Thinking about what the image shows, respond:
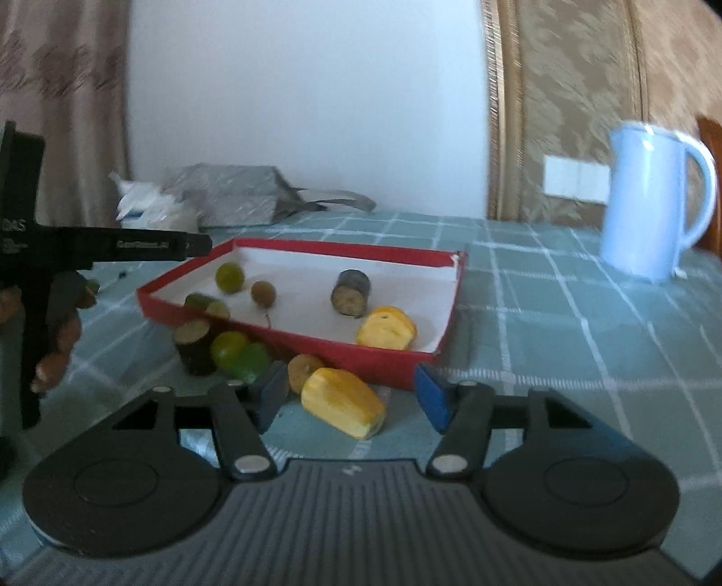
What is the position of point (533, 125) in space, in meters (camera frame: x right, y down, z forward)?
(0.398, -0.353, 0.599)

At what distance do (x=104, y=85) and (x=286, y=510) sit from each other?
4.858 feet

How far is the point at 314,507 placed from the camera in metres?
0.046

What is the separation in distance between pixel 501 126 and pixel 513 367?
587mm

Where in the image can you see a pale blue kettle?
(650, 203)

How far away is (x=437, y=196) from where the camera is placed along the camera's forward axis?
81.8cm

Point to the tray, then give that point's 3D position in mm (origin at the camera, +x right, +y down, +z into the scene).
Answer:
(316, 347), at (-24, 43, 235)

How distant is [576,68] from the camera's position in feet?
1.660

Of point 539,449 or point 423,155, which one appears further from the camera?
point 423,155

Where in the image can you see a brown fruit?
(305, 372)

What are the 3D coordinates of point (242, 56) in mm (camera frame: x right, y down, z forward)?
(-325, -687, 795)

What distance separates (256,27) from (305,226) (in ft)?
2.256

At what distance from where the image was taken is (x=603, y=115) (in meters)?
0.528

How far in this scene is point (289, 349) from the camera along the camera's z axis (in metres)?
0.245

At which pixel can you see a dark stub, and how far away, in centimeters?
(195,347), 23.5 centimeters

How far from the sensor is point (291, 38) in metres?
0.741

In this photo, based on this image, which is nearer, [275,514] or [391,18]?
[275,514]

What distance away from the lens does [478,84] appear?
0.671 m

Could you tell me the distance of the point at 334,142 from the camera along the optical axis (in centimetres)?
83.7

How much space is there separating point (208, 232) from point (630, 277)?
0.764 meters

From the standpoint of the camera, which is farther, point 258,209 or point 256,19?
point 256,19

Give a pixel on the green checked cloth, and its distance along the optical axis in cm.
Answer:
(564, 316), 30.0 cm
